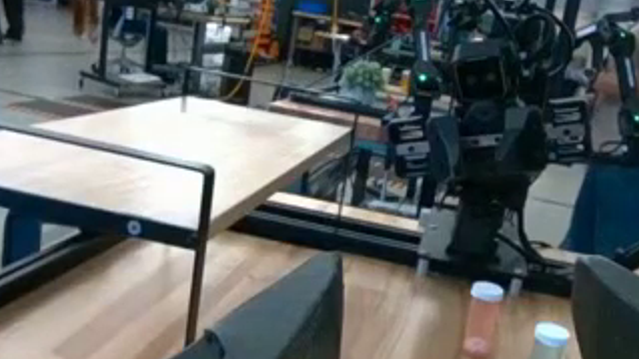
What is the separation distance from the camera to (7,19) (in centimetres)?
462.5

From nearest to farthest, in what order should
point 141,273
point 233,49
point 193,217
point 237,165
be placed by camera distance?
1. point 193,217
2. point 237,165
3. point 141,273
4. point 233,49

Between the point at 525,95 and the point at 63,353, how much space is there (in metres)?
0.432

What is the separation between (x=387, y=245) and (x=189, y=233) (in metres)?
0.434

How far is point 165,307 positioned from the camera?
1.889 ft

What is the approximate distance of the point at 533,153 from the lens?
57.9 cm

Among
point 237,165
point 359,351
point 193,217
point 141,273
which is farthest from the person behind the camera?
point 141,273

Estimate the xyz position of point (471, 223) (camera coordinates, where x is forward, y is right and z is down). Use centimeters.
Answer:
(72.7, 17.5, 5.0)

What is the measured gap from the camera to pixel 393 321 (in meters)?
0.600

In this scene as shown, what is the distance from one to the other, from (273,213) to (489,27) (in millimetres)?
363

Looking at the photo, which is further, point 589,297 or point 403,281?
point 403,281

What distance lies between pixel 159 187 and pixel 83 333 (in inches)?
6.88

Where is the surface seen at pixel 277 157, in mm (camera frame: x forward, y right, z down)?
(537, -32, -18)

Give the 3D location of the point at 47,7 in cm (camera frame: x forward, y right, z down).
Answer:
(485.3, -189.2, -121.6)

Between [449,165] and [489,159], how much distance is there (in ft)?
0.181

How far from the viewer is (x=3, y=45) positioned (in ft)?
16.451

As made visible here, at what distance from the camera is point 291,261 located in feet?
2.344

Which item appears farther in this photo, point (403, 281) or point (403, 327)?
point (403, 281)

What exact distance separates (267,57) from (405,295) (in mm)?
3605

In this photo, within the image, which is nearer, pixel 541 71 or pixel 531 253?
pixel 541 71

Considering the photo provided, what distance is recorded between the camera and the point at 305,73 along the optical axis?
413.6 cm

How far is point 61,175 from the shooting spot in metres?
0.401

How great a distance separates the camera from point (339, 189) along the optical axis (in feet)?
8.298
